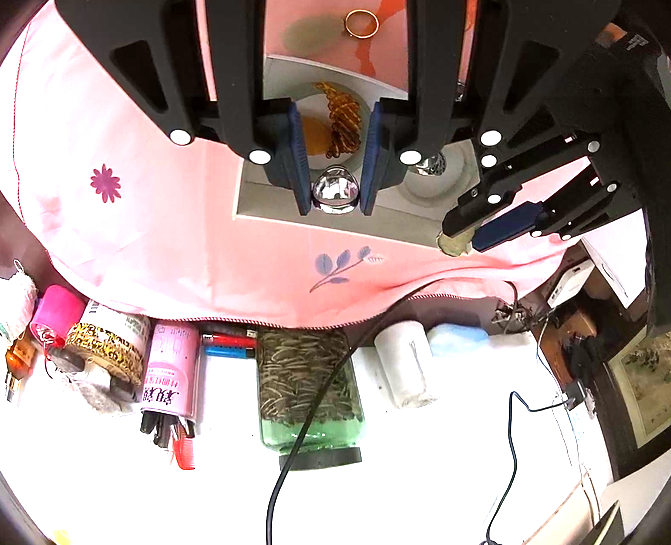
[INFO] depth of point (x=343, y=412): 9in
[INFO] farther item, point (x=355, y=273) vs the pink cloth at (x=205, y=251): Point (x=355, y=273)
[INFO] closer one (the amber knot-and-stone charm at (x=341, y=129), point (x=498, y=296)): The amber knot-and-stone charm at (x=341, y=129)
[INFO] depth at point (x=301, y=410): 9in
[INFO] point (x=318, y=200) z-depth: 5in
